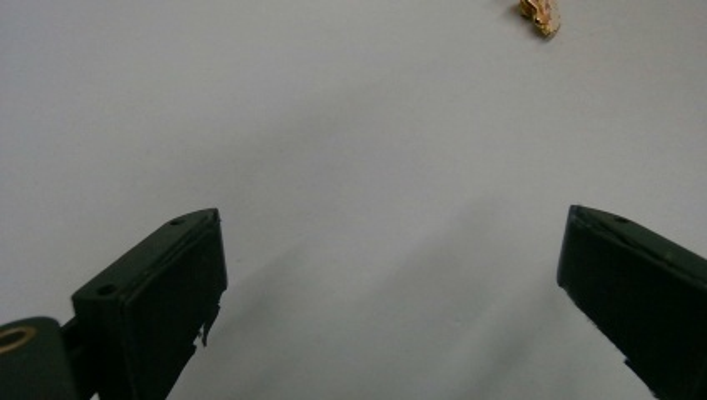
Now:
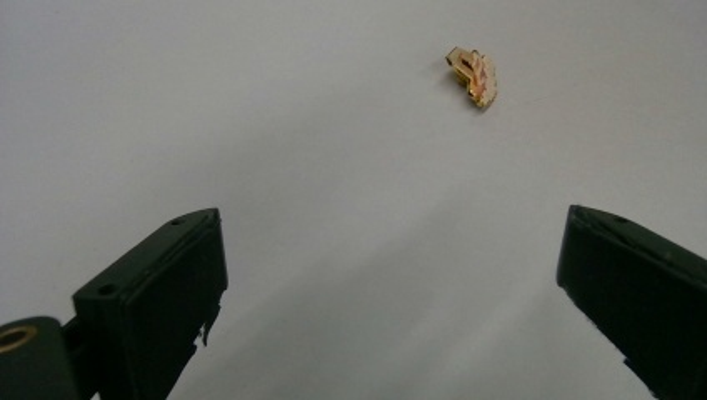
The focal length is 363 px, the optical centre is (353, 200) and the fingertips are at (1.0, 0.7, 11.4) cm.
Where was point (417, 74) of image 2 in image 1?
[480, 6]
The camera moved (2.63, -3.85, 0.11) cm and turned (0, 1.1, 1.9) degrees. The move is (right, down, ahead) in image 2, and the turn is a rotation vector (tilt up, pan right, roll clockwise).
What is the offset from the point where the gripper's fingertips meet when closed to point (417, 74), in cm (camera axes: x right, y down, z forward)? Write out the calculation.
Match in image 1: (480, 6)
Lens distortion: small
Corrected for the turn = (480, 6) rotated by (0, -1.1, -1.9) degrees = (466, 3)
Shift in y = 3 - 74 = -71 px
Pixels from centre = 3 - 200 = -197 px
Depth = (focal length · move down - pixels from centre · move ahead) / shift = (363 · (-3.85) - (-197) · 0.11) / (-71) = (-1397.55 - (-21.67)) / (-71) = -1375.88 / (-71) = 19.4 cm
Right of the camera = (x - centre x) · depth / focal length = (417 - 353) · 19.4 / 363 = 3.4 cm
Down from the camera = (y - centre y) · depth / focal length = (74 - 200) · 19.4 / 363 = -6.7 cm
Offset = (right, down, depth) - fingertips = (3.4, -6.7, 19.4) - (1.0, 0.7, 11.4) = (2.4, -7.4, 8.0) cm
Would the fingertips close on that exact spot? no
